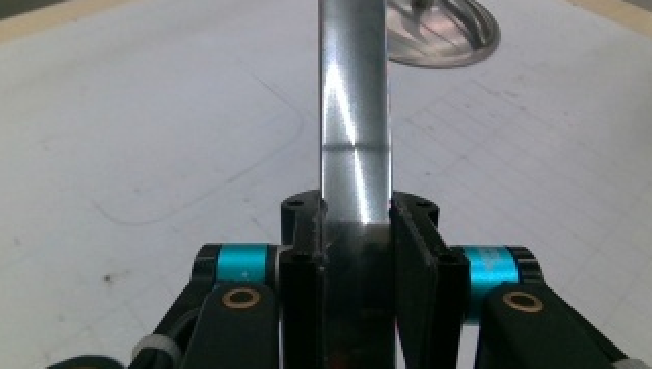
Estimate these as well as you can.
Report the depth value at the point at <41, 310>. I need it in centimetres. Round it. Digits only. 20
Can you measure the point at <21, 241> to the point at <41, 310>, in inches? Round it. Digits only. 2
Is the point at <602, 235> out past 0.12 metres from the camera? yes
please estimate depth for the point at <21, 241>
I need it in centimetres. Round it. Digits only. 23
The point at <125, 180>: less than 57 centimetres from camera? yes
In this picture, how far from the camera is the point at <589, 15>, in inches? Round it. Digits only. 18
